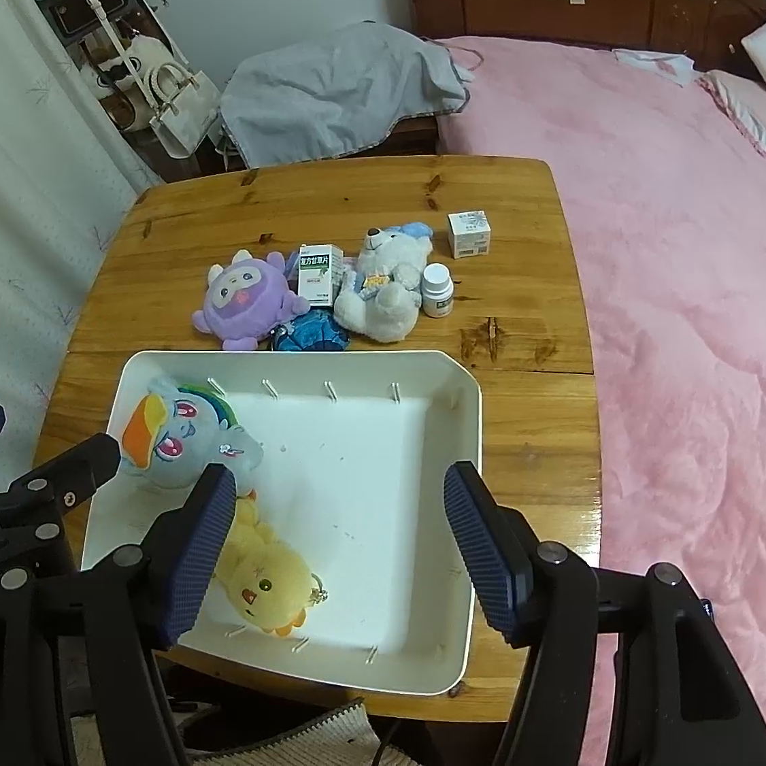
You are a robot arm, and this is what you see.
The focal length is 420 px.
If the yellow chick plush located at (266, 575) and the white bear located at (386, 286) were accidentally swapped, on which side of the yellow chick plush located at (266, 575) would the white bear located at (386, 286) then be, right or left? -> Left
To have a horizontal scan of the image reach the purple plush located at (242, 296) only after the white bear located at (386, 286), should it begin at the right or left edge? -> Right
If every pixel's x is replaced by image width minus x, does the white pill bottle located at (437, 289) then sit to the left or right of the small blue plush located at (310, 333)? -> Left
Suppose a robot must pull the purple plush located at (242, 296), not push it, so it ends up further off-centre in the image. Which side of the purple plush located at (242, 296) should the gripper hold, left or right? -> Left
